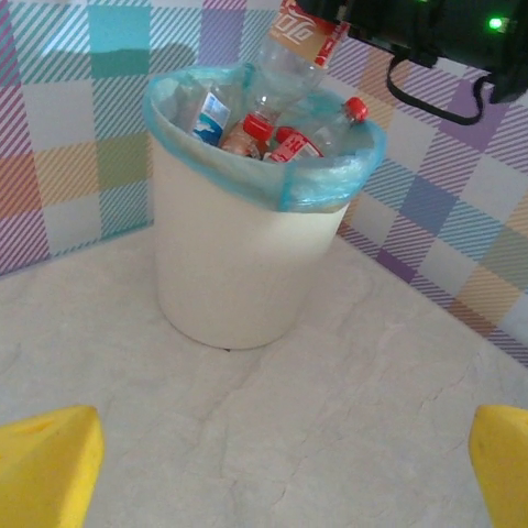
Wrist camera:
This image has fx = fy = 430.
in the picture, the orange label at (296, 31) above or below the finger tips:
above
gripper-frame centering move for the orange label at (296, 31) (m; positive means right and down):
(0.011, -0.090)
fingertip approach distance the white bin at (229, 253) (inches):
14.3
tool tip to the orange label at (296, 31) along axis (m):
0.330
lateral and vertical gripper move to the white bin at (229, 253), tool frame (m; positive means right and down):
(-0.059, 0.124)
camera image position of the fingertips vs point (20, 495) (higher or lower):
higher
